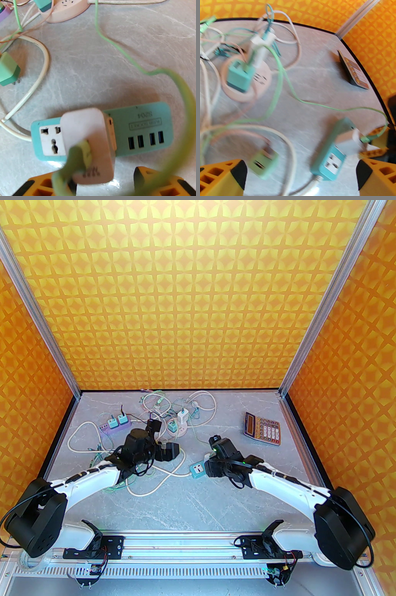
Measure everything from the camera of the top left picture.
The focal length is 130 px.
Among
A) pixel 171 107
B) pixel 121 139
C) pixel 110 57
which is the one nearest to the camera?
pixel 121 139

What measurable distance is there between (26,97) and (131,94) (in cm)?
13.8

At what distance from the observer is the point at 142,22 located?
0.169 meters

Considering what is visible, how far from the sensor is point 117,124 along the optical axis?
119 millimetres

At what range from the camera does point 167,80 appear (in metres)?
0.149

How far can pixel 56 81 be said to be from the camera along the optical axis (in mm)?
170

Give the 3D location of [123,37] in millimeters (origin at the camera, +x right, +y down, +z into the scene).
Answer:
(36, -88, 168)

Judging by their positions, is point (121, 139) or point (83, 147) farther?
point (121, 139)

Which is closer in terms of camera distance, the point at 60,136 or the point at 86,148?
the point at 86,148

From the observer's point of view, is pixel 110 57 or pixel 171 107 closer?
pixel 171 107

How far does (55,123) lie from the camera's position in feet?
0.425

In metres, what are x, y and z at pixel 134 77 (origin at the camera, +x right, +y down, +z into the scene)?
(0.046, -0.026, 0.156)

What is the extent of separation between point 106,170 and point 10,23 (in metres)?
0.380

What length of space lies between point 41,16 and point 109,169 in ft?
0.932

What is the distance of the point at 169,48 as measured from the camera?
15.6 centimetres

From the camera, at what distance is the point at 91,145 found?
2.79 inches

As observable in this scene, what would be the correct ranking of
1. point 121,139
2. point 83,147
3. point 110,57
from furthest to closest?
point 110,57
point 121,139
point 83,147

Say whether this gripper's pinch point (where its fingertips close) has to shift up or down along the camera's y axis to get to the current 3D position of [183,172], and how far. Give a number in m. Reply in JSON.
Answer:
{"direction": "down", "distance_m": 0.049}

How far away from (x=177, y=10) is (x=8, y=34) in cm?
37.4

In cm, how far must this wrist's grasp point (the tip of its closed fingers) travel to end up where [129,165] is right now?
6.8

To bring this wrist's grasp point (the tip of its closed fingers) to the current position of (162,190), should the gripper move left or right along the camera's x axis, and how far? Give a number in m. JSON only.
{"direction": "right", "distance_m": 0.031}

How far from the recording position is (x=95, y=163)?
0.069 metres

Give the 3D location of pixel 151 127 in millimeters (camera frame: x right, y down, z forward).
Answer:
(52, 28, 114)

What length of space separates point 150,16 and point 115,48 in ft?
0.313

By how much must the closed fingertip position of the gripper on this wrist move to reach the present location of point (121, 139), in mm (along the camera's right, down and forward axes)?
(17, -15, 29)

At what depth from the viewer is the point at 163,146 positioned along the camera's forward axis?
0.109 meters

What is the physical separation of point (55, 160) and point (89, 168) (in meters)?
0.072
